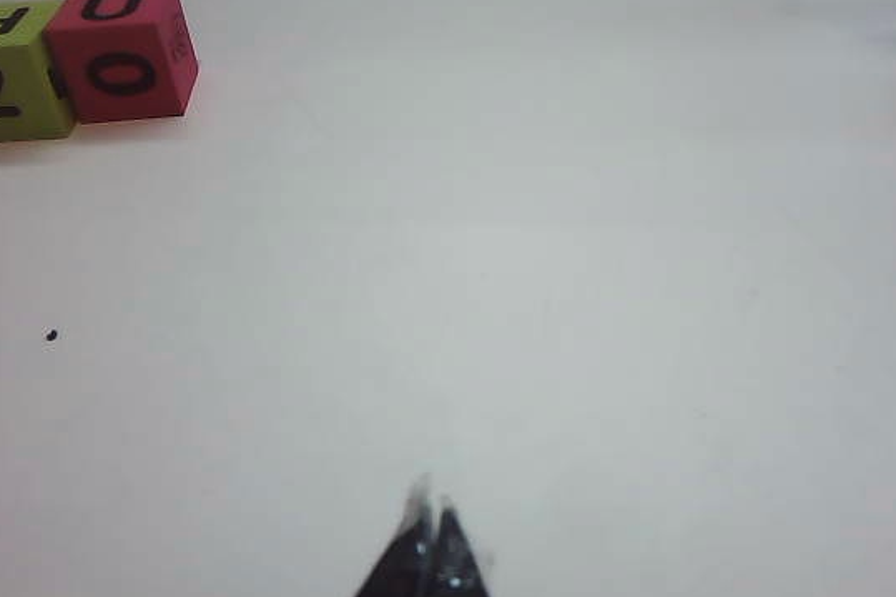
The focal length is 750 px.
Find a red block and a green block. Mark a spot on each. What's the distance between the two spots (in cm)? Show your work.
Red block: pixel (122, 52), depth ≈ 36.1 cm
Green block: pixel (12, 75), depth ≈ 34.7 cm
Difference in the image plane ≈ 4.6 cm
Depth difference = 36.1 − 34.7 = 1.4 cm
Total distance = √(difference in the image plane² + depth difference²) = √(4.6² + 1.4²) = 4.8 cm
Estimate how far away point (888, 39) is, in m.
0.45
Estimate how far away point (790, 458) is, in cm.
22.8
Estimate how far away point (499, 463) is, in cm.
22.7
